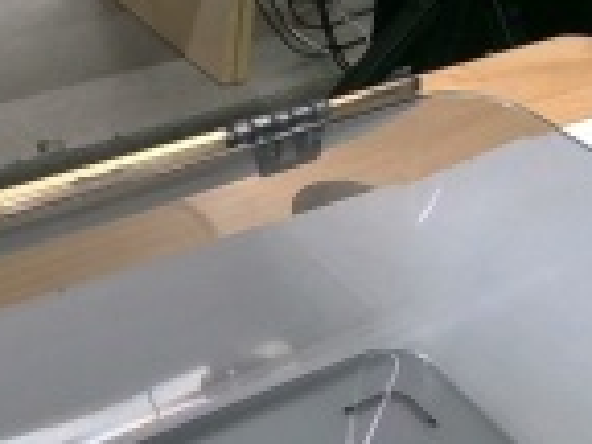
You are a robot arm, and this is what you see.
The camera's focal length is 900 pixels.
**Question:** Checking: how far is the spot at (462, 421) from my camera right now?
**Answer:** About 29.8 cm.

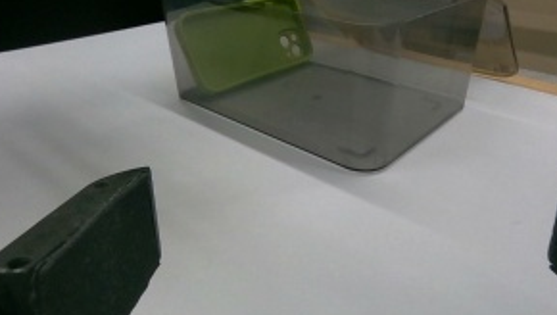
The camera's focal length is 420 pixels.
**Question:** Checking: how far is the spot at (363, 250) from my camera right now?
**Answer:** About 21.4 cm.

